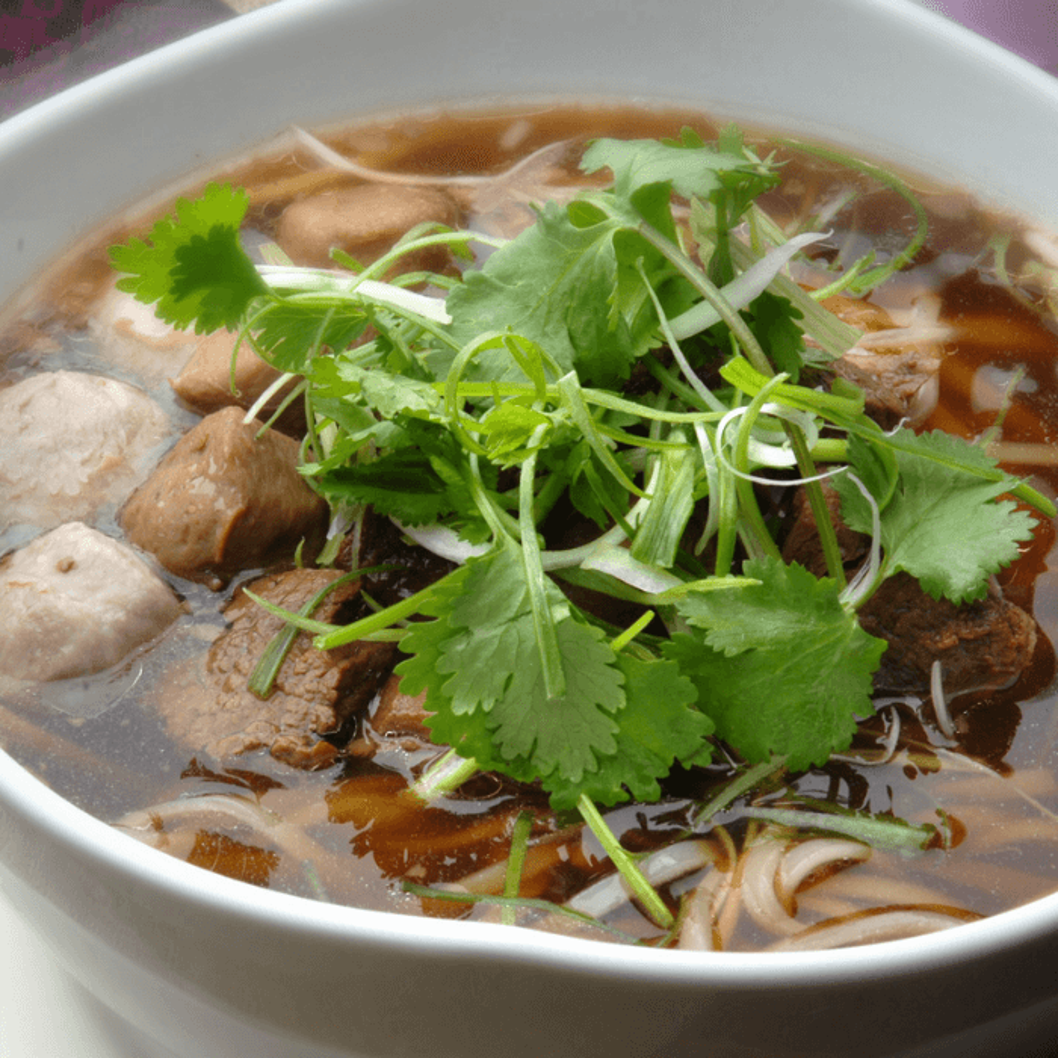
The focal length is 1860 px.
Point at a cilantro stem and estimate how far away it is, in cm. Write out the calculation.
Pixel: (537, 581)
Endpoints: (534, 433), (552, 699)
Apparent size = √((552 - 534)² + (699 - 433)²) = 267 px
Real size ≈ 3.4 cm
Depth = focal length · real size / apparent size = 1860 · 3.4 / 267 = 23.7 cm
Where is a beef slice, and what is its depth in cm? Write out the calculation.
Pixel: (295, 688)
Endpoints: (177, 739), (389, 643)
Apparent size = √((389 - 177)² + (739 - 643)²) = 233 px
Real size ≈ 3.3 cm
Depth = focal length · real size / apparent size = 1860 · 3.3 / 233 = 26.3 cm
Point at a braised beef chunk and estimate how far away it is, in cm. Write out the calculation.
Pixel: (922, 618)
Endpoints: (789, 534), (1013, 679)
Apparent size = √((1013 - 789)² + (679 - 534)²) = 267 px
Real size ≈ 3.8 cm
Depth = focal length · real size / apparent size = 1860 · 3.8 / 267 = 26.5 cm
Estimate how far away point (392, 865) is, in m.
0.250
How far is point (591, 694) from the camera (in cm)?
23.6
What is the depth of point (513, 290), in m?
0.263
